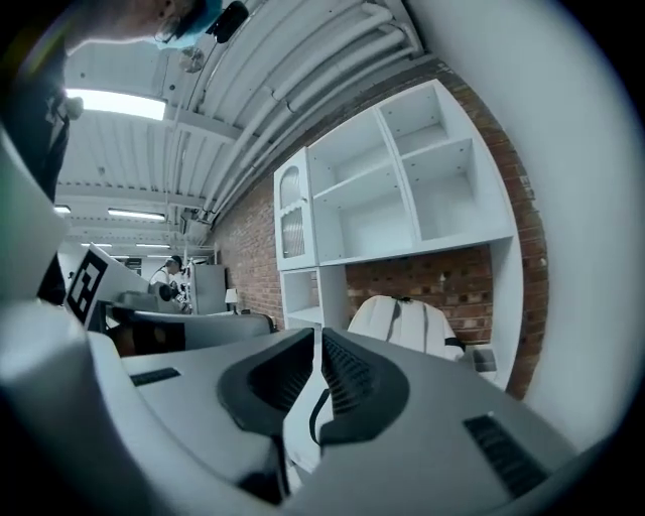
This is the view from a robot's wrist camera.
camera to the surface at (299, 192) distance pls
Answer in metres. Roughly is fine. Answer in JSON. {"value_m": 0.7}
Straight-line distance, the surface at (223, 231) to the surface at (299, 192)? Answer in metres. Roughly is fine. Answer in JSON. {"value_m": 2.7}
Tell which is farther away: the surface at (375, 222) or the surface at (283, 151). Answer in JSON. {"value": "surface at (283, 151)"}
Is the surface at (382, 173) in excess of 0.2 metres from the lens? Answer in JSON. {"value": true}
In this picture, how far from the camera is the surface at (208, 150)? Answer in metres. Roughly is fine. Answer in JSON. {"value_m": 1.6}
